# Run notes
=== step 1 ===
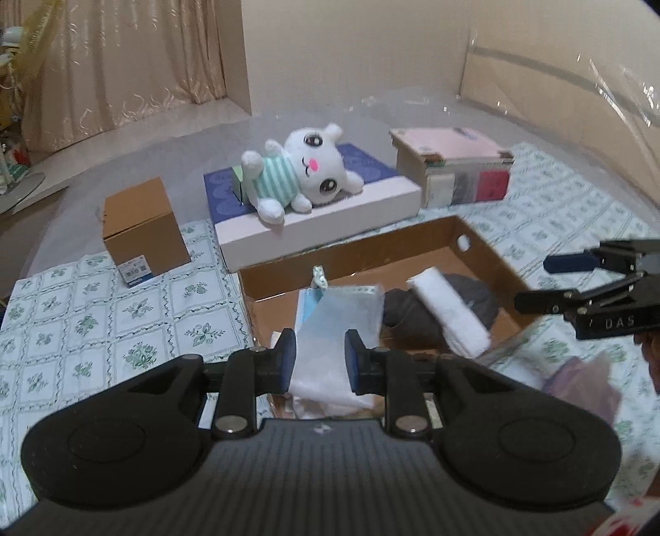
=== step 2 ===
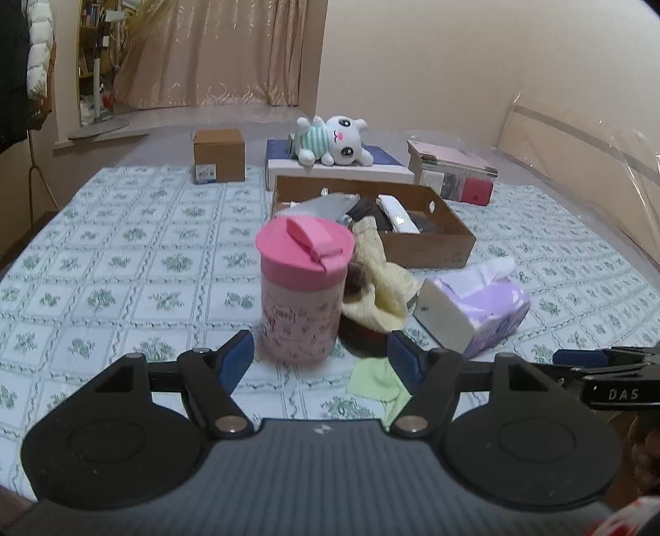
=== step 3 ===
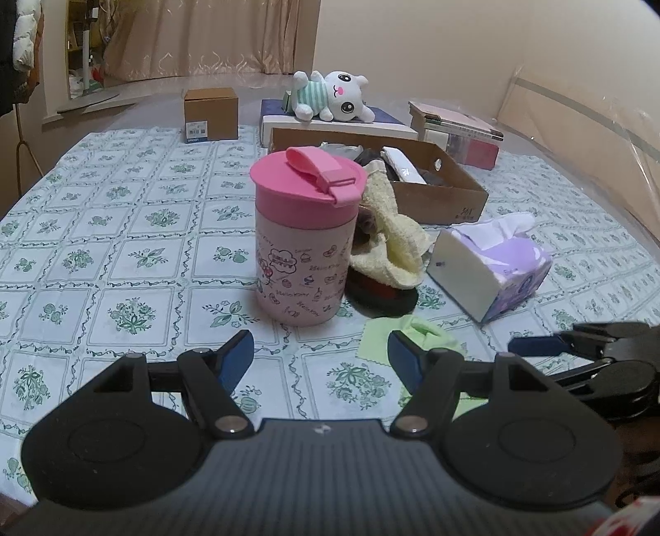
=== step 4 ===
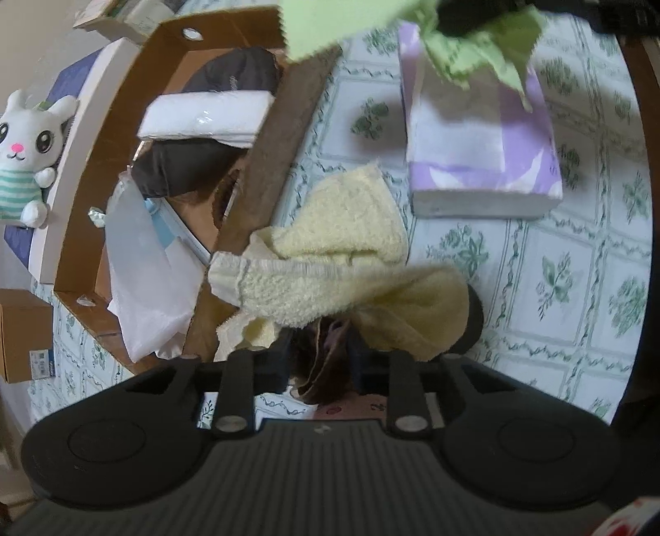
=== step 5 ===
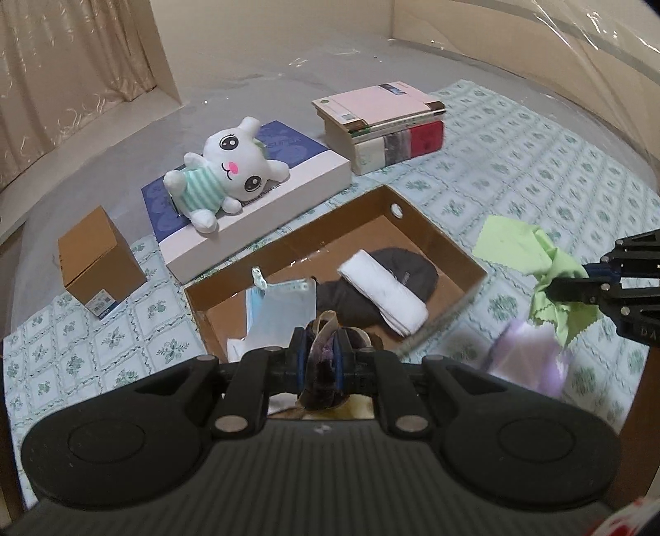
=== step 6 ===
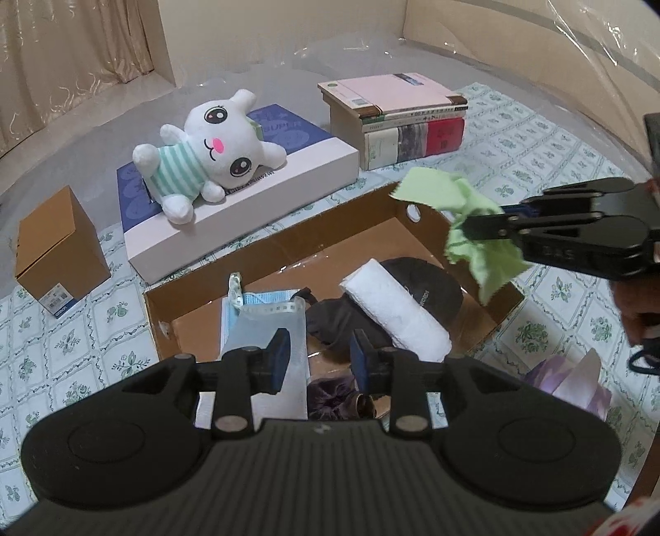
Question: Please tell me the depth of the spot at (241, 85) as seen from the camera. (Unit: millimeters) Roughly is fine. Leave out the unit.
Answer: 826

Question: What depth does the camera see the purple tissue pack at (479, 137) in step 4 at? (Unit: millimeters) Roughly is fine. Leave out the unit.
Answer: 141

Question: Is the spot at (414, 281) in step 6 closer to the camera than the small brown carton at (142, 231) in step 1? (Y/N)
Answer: Y.

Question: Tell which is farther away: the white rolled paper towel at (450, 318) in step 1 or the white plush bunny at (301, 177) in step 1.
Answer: white plush bunny

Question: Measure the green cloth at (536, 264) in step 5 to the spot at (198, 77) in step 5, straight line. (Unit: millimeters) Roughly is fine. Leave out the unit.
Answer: 1292

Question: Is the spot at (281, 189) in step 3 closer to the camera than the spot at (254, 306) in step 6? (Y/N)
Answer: Y.

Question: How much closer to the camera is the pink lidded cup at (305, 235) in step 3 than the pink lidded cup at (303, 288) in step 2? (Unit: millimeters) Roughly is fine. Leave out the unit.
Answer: 43

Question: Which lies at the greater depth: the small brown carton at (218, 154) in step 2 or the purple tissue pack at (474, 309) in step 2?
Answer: small brown carton

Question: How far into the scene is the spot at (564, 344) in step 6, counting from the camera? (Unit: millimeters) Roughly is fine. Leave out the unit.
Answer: 282

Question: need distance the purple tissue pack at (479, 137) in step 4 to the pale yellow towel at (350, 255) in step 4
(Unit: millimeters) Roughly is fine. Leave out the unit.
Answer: 104

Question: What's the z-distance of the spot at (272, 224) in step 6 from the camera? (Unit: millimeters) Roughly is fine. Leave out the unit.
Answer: 427

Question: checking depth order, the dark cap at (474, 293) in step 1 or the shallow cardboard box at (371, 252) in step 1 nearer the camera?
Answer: dark cap

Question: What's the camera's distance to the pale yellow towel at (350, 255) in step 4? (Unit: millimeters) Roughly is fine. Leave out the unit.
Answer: 189

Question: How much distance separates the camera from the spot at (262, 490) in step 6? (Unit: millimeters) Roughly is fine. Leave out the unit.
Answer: 41

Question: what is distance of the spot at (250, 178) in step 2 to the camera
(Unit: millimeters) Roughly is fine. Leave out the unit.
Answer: 732

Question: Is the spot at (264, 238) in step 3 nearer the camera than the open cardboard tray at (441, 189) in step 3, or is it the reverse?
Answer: spot at (264, 238) in step 3

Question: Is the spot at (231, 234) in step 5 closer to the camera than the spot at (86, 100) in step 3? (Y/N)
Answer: Y.

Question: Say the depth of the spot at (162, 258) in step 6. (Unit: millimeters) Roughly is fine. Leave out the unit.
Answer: 354

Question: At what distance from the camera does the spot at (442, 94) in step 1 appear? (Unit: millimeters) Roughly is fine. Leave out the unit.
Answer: 1449

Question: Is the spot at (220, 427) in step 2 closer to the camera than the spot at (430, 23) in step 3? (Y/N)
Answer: Y.

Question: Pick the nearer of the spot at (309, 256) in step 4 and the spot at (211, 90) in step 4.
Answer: spot at (309, 256) in step 4

